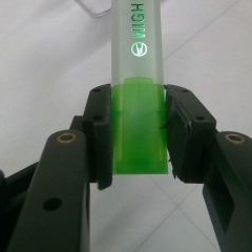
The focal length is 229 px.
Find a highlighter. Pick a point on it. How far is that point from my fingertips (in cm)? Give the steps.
Where the fingertips would meet: pixel (132, 116), depth ≈ 10.8 cm
Highlighter: pixel (140, 126), depth ≈ 9.2 cm
Forward = object depth - fingertip depth = 9.2 - 10.8 = -1.6 cm
Right of the fingertips ≈ 0.2 cm
Down from the fingertips ≈ 0.5 cm
Total distance = √(forward² + right² + down²) = √((-1.6)² + 0.2² + 0.5²) = 1.7 cm
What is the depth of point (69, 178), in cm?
6.1
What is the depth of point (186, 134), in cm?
7.9
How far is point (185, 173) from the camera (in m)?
0.084
